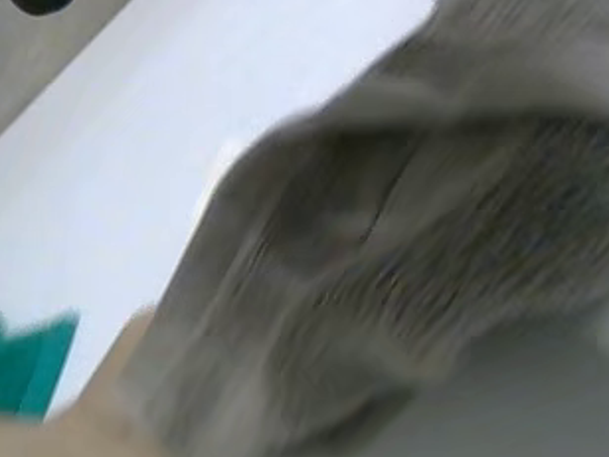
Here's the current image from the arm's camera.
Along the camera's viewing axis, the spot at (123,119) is 55.1 cm out.
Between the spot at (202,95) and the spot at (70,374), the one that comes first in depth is the spot at (70,374).
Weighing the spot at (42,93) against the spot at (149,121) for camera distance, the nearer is the spot at (149,121).
